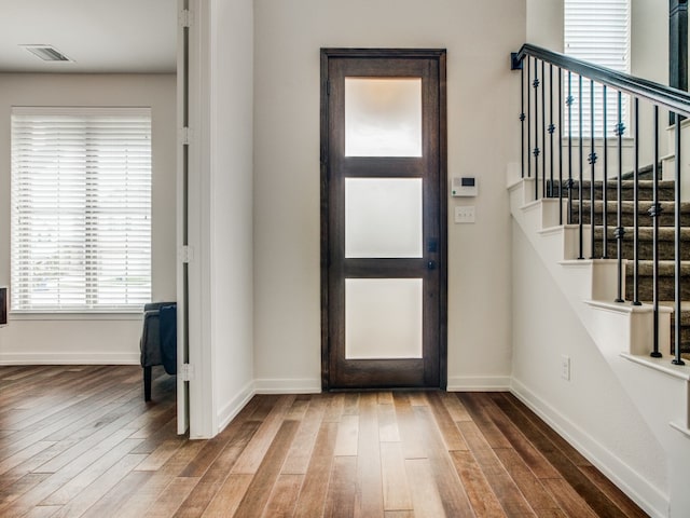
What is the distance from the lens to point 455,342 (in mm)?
3062

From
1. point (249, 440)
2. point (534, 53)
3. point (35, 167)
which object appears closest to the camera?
point (249, 440)

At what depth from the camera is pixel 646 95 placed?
1.59 metres

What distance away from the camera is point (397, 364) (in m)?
3.08

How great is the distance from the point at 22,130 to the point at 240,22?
2.74 metres

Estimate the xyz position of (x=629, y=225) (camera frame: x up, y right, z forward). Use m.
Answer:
(0.19, 1.61, 2.31)

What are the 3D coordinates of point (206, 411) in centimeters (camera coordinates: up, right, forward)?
(-85, -77, 228)

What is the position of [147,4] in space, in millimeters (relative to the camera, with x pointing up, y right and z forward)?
(1842, -1435, 2955)

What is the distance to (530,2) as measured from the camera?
3.21 m

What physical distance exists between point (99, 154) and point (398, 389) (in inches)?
140

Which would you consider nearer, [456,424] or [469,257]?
[456,424]

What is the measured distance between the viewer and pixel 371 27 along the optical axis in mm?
3064

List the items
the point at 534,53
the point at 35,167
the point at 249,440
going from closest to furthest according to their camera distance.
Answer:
the point at 249,440, the point at 534,53, the point at 35,167

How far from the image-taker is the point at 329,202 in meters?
3.06

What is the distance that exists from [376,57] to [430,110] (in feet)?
1.85

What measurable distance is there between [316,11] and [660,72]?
2883 mm

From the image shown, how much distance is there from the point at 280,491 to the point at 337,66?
2788 mm

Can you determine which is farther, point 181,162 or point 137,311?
point 137,311

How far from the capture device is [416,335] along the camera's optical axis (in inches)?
122

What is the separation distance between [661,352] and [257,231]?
97.0 inches

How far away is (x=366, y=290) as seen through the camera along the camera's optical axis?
122 inches

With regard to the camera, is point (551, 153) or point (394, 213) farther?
point (394, 213)

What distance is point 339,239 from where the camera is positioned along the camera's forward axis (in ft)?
10.1
